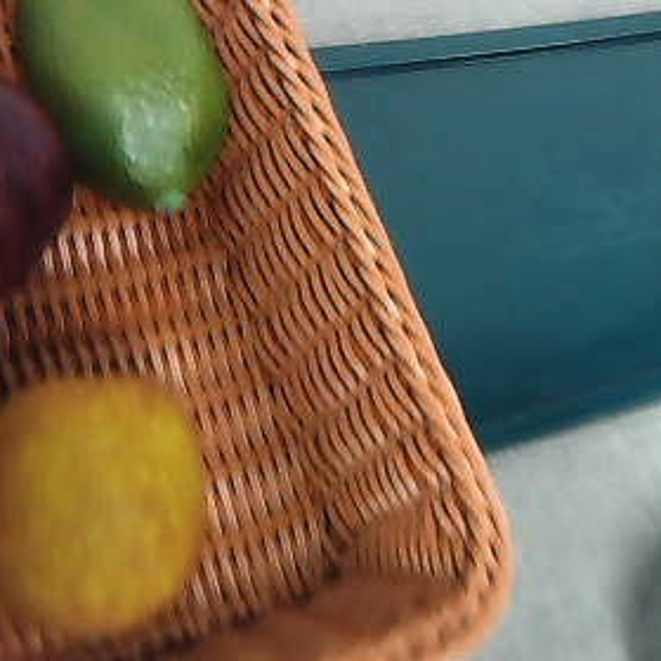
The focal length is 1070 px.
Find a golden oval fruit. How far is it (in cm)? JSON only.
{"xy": [90, 504], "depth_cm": 27.3}
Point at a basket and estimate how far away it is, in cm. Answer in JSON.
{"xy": [350, 395], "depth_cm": 32.9}
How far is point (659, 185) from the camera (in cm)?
44.8
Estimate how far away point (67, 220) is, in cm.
34.2
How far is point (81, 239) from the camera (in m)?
0.343
